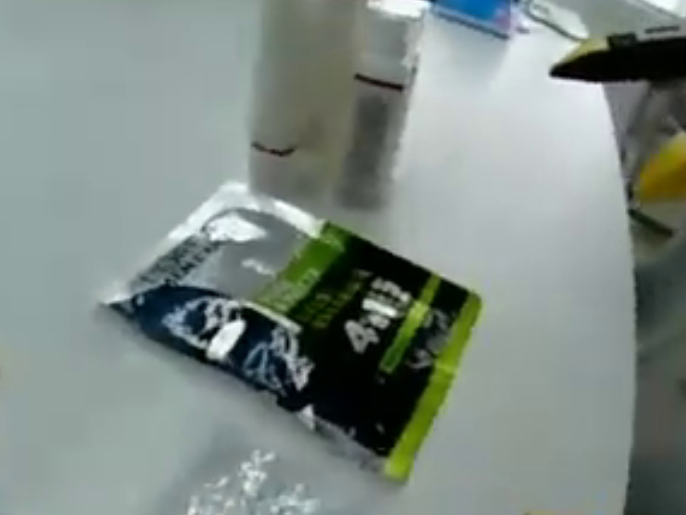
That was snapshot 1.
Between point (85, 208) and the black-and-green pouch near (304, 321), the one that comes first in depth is the black-and-green pouch near (304, 321).
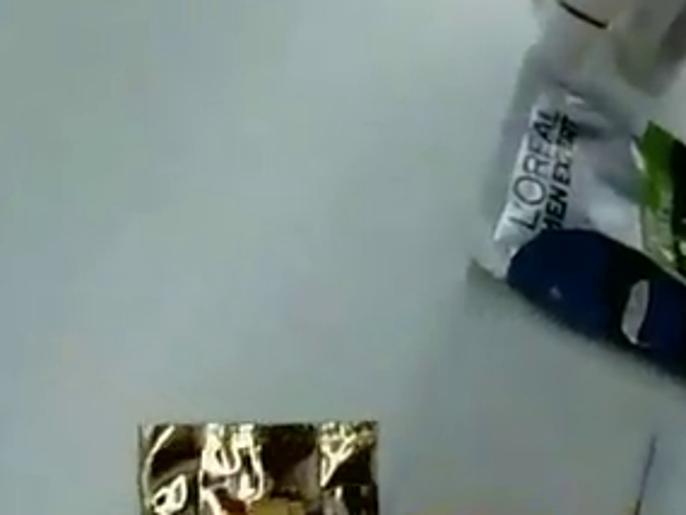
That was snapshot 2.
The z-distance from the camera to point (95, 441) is 12 cm.
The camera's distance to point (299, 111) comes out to 17 cm.
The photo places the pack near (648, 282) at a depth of 16 cm.
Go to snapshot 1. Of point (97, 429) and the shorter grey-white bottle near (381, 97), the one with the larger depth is the shorter grey-white bottle near (381, 97).
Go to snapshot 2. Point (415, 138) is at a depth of 18 cm.
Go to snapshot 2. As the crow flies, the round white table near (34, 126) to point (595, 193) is 21 cm.
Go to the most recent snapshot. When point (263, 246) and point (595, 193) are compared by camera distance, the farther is point (595, 193).
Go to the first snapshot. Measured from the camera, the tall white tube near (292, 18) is 23 cm away.
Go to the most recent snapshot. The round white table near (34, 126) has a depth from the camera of 16 cm.
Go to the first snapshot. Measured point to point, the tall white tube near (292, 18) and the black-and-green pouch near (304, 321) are 15 cm apart.
